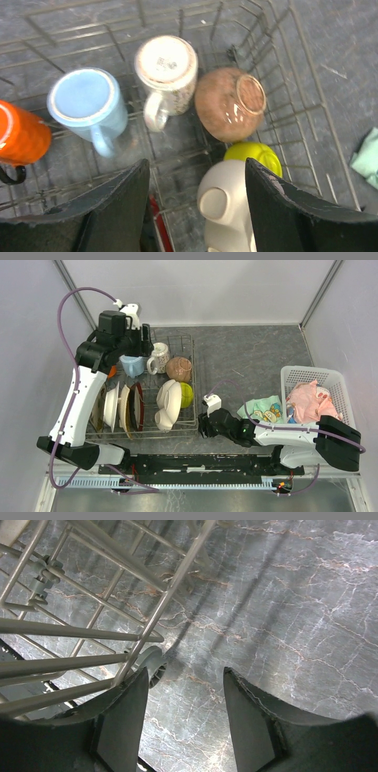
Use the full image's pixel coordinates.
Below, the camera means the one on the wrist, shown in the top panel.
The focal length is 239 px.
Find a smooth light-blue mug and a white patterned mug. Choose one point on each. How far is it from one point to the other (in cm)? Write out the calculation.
Smooth light-blue mug: at (87, 105), depth ≈ 34.4 cm
White patterned mug: at (166, 66), depth ≈ 32.7 cm
Offset across the image ≈ 12.7 cm
Depth offset = 34.4 - 32.7 = 1.7 cm
Distance = √(offset across the image² + depth offset²) = √(12.7² + 1.7²) = 12.8 cm
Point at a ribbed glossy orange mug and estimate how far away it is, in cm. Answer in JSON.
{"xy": [3, 132], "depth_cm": 32.2}
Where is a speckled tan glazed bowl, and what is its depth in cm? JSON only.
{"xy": [229, 102], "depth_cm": 35.2}
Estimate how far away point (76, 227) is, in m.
0.060
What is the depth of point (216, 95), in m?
0.356
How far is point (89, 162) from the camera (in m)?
0.452
